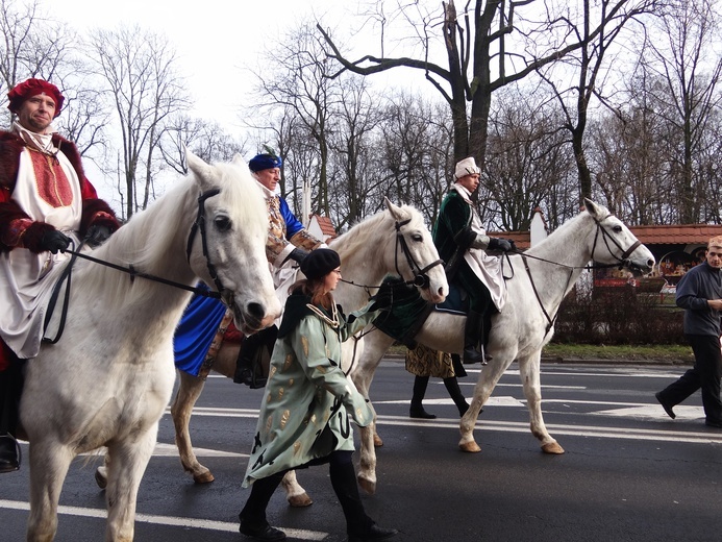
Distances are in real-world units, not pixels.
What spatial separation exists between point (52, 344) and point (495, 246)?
4.84 metres

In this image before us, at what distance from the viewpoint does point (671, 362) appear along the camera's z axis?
1441 centimetres

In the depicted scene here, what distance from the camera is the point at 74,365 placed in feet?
10.5

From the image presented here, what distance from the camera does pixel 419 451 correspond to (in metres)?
6.88

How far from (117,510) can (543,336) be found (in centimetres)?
501

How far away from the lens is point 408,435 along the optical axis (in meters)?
7.64

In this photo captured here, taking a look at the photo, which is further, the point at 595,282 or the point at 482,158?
the point at 482,158

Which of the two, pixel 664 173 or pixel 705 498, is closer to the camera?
pixel 705 498

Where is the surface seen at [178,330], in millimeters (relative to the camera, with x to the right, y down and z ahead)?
(-1451, 477, 5438)

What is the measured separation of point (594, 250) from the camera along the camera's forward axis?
7.80 metres

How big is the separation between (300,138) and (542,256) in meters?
40.8

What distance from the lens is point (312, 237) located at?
18.1ft

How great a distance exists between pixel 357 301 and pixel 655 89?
1344 inches

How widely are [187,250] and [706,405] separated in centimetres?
718

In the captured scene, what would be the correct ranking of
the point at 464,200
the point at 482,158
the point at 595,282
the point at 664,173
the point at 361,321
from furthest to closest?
the point at 664,173, the point at 482,158, the point at 595,282, the point at 464,200, the point at 361,321

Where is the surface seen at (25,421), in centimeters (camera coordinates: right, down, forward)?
(-160, 72, 326)

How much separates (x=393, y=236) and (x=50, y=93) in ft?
9.66

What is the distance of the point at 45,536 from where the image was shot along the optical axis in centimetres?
319

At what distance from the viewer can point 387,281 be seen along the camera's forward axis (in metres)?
6.01

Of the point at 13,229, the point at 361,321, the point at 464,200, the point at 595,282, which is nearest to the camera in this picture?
the point at 13,229

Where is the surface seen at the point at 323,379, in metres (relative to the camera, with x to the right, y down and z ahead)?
(-0.21, 0.61, 3.84)

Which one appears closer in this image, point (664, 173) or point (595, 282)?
point (595, 282)

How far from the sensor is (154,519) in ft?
15.8
